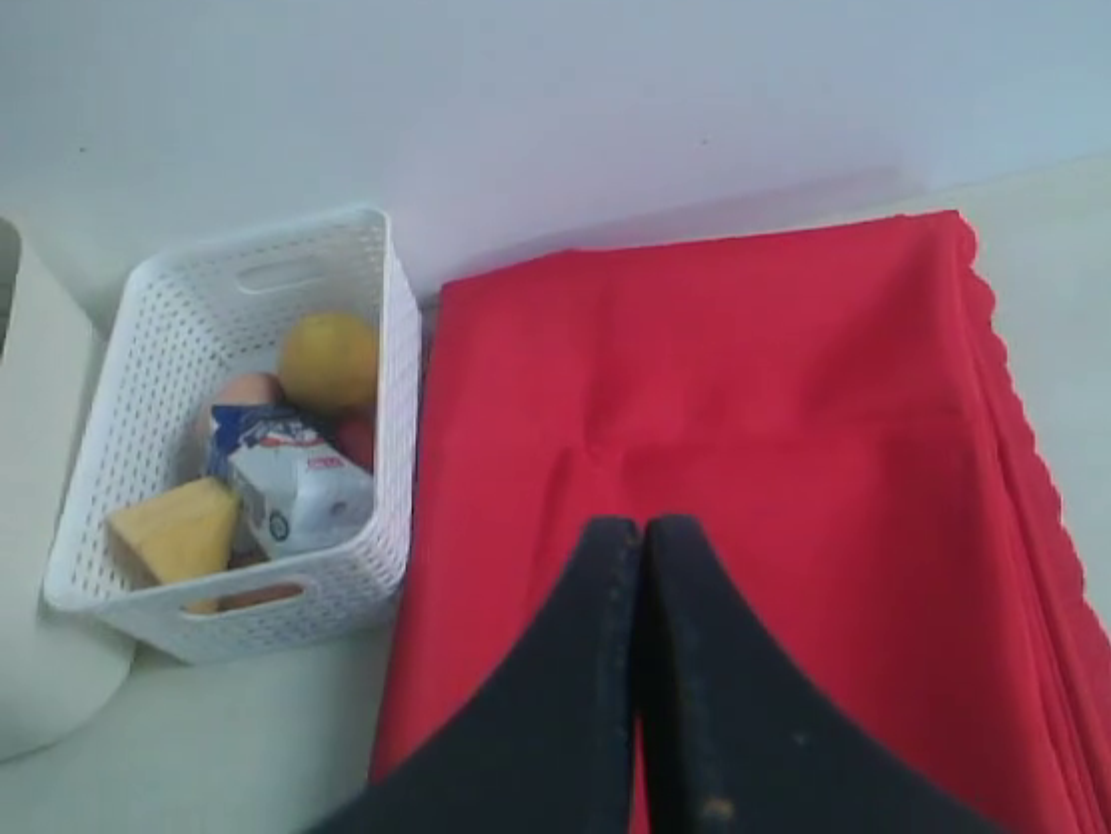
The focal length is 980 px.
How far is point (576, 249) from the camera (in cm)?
58.7
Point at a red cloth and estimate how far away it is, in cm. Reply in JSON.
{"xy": [760, 417], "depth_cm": 49.9}
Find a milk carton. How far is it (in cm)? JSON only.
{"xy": [292, 479], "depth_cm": 44.3}
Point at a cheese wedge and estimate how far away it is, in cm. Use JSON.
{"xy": [176, 531], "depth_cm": 44.6}
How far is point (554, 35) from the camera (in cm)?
48.0
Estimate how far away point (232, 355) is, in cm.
59.0
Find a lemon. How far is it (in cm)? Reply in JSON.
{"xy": [326, 363], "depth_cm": 51.4}
